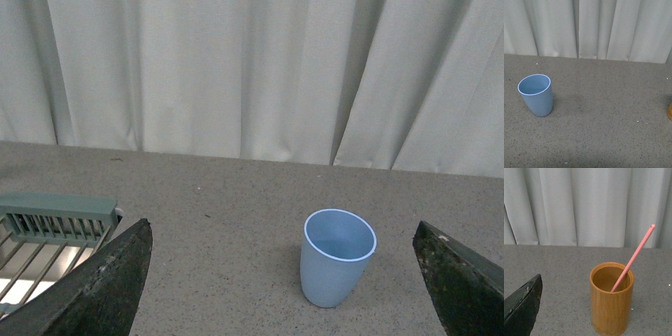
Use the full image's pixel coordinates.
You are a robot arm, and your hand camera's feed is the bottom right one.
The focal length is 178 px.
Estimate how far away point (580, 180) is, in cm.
53.2
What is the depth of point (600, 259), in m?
0.565
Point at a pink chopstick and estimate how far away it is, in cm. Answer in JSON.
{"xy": [632, 258], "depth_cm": 32.1}
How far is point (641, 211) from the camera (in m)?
0.584
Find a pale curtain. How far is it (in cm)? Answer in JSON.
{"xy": [588, 183], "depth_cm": 53.0}
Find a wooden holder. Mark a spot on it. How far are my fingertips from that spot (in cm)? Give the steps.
Where the fingertips would meet: at (610, 279), depth: about 10.0 cm
Wooden holder: at (612, 301), depth: about 29.3 cm
Forward = object depth - fingertip depth = 29.3 - 10.0 = 19.3 cm
Right of the fingertips: about 1.8 cm
Down from the fingertips: about 8.1 cm
Total distance = sqrt(forward^2 + right^2 + down^2) = sqrt(19.3^2 + 1.8^2 + 8.1^2) = 21.0 cm
